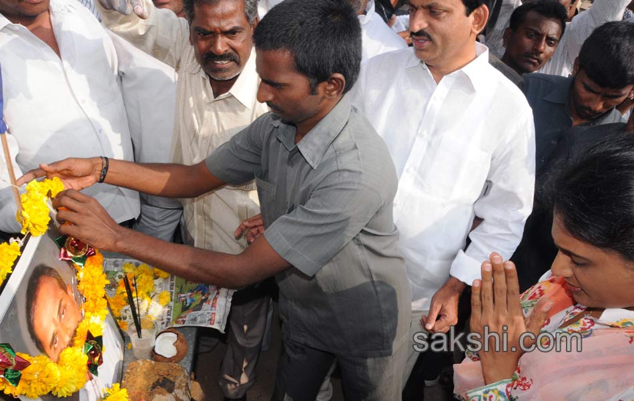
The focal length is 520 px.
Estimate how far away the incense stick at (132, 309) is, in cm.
231.4
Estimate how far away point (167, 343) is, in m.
2.240
